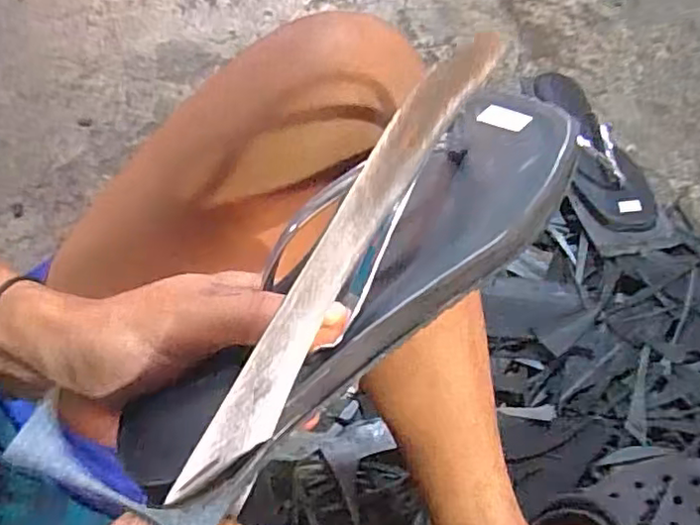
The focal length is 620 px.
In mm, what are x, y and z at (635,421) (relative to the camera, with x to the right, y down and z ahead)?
(266, 149, 579)

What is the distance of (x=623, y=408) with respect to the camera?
1.917 feet

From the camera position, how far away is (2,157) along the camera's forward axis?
0.71 meters

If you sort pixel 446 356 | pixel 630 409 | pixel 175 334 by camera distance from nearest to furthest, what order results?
pixel 175 334, pixel 446 356, pixel 630 409

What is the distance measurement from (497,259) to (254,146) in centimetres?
12.9

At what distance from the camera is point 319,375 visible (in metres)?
0.22

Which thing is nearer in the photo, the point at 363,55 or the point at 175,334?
the point at 175,334

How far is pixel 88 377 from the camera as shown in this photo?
0.759ft

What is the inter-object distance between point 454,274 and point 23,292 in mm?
179

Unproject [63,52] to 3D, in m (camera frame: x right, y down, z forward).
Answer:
(-0.364, -0.267, 0.788)

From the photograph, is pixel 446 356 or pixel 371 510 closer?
pixel 446 356

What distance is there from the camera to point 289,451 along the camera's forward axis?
21.91 inches

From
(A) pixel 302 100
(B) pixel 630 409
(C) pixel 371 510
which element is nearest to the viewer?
(A) pixel 302 100

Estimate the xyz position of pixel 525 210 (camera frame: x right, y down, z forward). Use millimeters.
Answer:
(71, -21, 250)

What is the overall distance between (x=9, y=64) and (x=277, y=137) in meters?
0.65

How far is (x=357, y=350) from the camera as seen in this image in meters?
0.23

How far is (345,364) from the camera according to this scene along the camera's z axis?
225 mm

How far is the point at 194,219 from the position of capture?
0.32 metres

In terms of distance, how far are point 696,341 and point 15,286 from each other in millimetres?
614

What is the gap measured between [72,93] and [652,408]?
73.5cm

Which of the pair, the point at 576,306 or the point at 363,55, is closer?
the point at 363,55

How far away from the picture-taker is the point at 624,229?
2.205 ft

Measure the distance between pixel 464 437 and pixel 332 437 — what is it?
0.20 m
